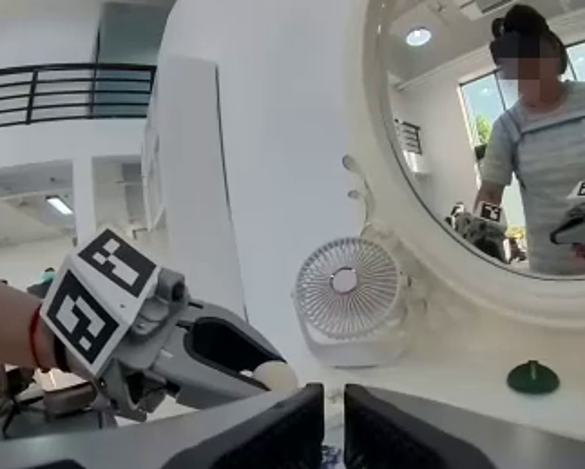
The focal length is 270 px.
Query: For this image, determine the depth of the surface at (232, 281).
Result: I'd say 111.8 cm.
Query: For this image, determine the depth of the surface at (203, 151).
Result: I'd say 110.7 cm.
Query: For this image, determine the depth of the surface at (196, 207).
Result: I'd say 107.5 cm.
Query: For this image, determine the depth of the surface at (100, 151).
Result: I'd say 294.8 cm.
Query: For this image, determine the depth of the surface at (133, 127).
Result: I'd say 316.7 cm.
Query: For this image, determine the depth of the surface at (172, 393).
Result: I'd say 18.4 cm.
